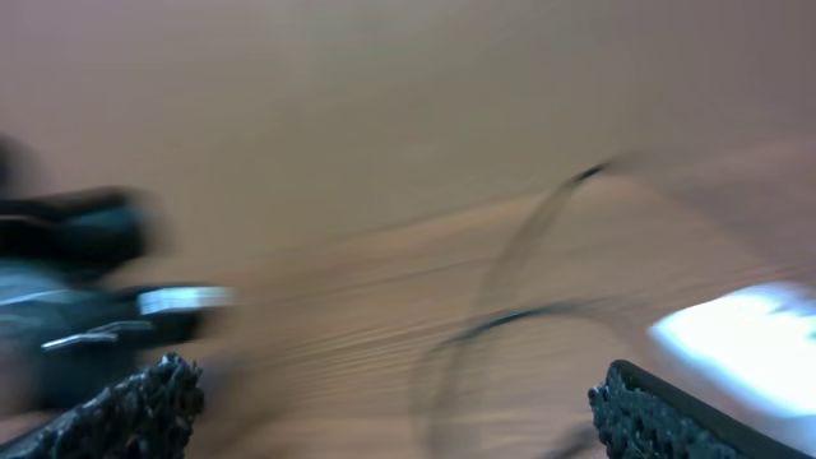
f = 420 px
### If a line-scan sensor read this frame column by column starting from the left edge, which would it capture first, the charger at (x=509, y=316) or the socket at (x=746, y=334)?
the charger

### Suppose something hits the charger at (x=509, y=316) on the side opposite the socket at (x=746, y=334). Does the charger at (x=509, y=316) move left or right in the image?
right

